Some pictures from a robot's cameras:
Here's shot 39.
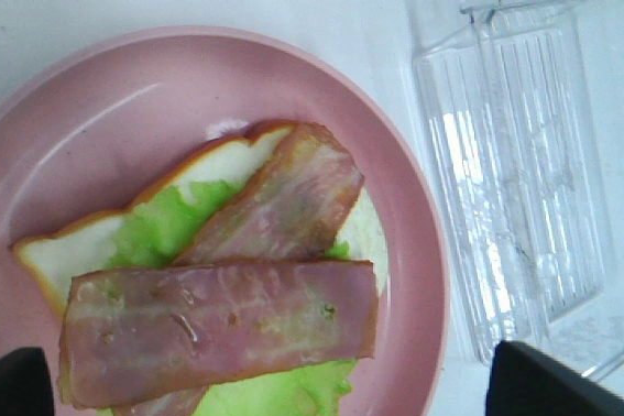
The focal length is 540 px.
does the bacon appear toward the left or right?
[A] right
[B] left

B

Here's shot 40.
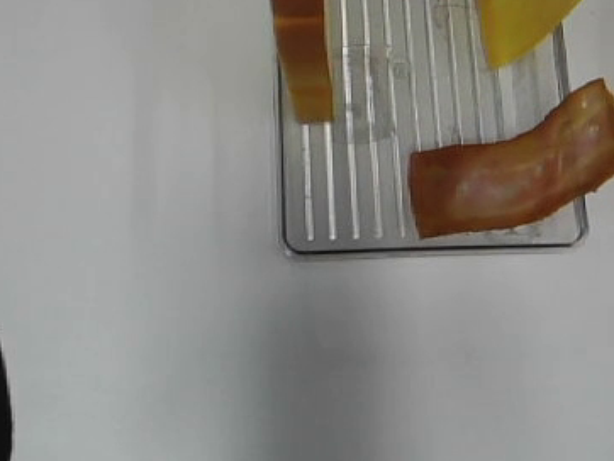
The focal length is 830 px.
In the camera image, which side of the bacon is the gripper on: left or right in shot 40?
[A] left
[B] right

A

